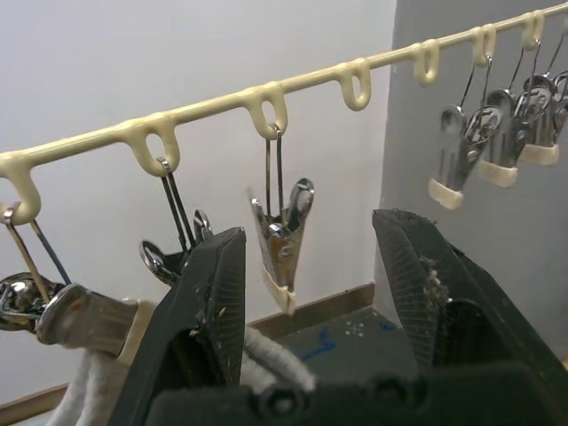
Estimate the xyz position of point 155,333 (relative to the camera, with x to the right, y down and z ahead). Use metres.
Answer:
(-0.025, 0.023, 0.065)

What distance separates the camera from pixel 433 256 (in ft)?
0.24

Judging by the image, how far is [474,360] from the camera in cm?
6.6

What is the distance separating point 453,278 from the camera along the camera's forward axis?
6.8cm

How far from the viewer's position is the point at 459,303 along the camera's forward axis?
0.06 m

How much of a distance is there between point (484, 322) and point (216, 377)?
0.05m

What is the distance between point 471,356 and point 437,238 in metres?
0.03

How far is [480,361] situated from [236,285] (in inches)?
2.10

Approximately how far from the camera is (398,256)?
0.09 metres

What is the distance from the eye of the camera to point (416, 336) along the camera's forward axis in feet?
0.25

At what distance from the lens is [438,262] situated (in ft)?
0.23

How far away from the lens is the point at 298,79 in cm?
17.4

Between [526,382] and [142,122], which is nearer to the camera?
[526,382]

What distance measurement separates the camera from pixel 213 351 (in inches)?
2.59

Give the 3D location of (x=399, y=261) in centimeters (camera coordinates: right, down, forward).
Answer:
(2.6, 1.2, 8.4)

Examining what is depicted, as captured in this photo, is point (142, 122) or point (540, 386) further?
point (142, 122)

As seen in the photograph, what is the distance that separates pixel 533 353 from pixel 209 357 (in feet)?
0.19

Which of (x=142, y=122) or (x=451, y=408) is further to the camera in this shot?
(x=142, y=122)

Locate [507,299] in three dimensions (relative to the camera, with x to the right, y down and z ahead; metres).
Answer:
(0.041, 0.017, 0.066)
